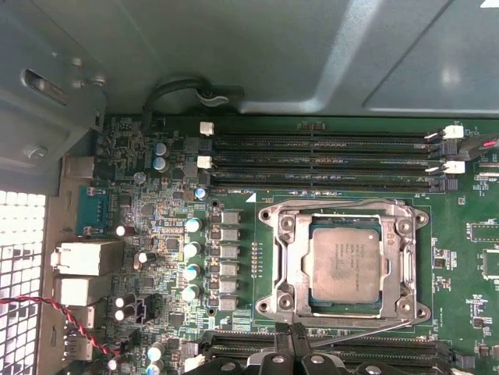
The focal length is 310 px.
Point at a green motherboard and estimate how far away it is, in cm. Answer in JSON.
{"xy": [460, 273], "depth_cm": 18.3}
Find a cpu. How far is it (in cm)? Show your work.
Location: (345, 265)
Endpoints: (304, 265), (380, 265)
Apparent size = 380 - 304 = 76 px
True size ≈ 4.4 cm
Depth = focal length × true size / apparent size = 310 × 4.4 / 76 = 17.9 cm
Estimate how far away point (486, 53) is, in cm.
12.2
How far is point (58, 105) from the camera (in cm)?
12.9
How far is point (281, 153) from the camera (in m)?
0.19
